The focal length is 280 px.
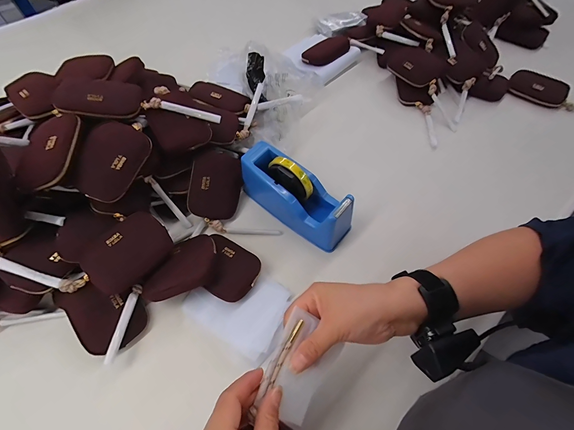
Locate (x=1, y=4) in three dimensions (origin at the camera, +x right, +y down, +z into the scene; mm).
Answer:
(-1701, -1256, 1692)

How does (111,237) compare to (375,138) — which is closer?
(111,237)

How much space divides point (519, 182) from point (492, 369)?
133.8cm

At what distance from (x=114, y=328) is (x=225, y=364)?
0.545ft

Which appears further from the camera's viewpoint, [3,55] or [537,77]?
[3,55]

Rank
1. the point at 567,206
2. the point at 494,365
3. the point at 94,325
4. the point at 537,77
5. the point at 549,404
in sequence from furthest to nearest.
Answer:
the point at 567,206 → the point at 537,77 → the point at 94,325 → the point at 494,365 → the point at 549,404

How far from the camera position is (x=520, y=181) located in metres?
1.247

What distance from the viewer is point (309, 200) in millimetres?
485

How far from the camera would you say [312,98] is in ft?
2.228

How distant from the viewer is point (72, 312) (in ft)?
1.310

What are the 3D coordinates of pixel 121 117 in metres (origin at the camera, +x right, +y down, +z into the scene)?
(-0.257, -0.151, 0.440)

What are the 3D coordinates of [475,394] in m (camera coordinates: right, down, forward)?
(0.167, 0.160, 0.252)

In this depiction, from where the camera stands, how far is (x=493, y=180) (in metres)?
1.276

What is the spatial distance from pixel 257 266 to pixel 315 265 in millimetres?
106

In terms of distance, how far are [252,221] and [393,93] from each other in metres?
0.465

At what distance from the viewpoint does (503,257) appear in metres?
0.311

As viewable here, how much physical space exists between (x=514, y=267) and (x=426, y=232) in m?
0.545

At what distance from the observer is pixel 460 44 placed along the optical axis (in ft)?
2.159

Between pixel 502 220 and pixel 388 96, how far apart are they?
116.7cm

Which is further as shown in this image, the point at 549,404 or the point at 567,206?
the point at 567,206

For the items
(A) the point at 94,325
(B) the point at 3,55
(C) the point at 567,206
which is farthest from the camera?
(C) the point at 567,206

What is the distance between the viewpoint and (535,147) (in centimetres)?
106.3

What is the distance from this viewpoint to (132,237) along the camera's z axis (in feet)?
1.347
